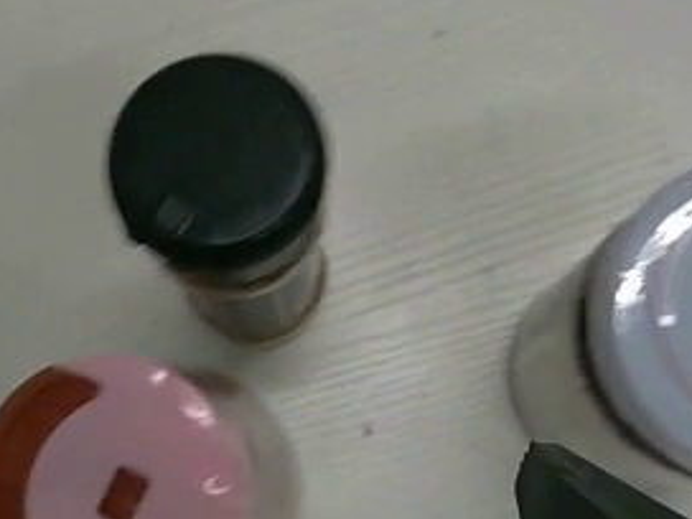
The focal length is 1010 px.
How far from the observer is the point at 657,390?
185 mm

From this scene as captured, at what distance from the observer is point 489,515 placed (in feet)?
0.89

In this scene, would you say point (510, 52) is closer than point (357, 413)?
No

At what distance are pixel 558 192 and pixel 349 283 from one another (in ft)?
0.21

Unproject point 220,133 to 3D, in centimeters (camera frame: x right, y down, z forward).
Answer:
(-2.3, -2.3, 18.3)

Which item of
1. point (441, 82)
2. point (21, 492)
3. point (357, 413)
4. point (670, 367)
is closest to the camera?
point (21, 492)

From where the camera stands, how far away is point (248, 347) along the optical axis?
28.0cm

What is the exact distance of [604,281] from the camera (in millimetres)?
192

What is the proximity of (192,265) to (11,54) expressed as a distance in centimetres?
15.0

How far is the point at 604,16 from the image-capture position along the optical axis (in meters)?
0.30

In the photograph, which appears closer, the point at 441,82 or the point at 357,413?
the point at 357,413

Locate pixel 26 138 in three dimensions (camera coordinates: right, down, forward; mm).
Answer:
(-94, -36, 293)

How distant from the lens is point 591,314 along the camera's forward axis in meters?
0.19

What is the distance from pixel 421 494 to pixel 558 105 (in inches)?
4.66

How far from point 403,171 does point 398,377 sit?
2.34 inches

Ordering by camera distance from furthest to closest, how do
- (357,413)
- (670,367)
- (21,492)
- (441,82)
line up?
1. (441,82)
2. (357,413)
3. (670,367)
4. (21,492)

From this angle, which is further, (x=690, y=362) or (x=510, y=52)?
(x=510, y=52)

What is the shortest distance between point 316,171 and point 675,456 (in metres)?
0.08

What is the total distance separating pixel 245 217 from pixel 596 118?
152 millimetres

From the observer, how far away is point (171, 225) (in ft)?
0.59

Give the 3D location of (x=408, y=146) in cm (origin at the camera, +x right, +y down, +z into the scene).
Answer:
(1.7, -3.2, 29.5)

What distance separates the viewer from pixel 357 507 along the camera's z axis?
271 mm

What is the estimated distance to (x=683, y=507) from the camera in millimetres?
273
